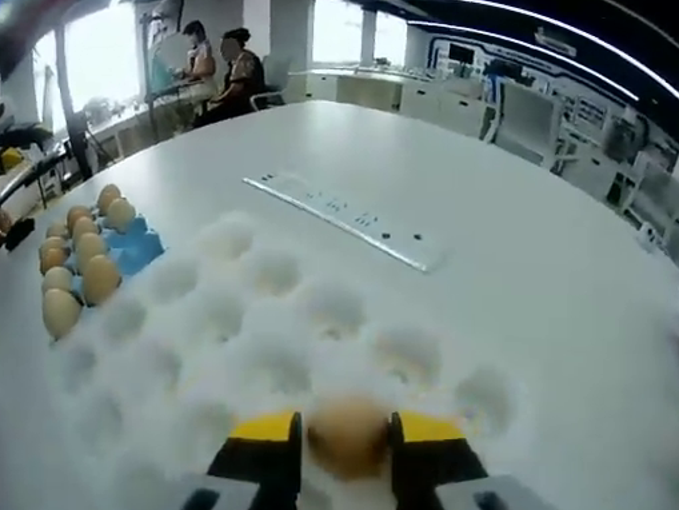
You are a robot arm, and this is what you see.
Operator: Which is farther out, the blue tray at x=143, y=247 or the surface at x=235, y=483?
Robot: The blue tray at x=143, y=247 is further.
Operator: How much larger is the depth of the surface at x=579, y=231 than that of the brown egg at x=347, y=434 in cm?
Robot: Close to 24.6 centimetres.
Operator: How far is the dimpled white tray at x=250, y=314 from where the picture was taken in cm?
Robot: The camera is 15.8 centimetres from the dimpled white tray at x=250, y=314.
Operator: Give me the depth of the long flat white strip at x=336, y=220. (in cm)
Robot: Maybe 29.4 centimetres.
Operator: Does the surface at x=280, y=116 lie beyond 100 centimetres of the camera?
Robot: No
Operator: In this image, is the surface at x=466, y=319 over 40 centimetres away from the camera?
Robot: No
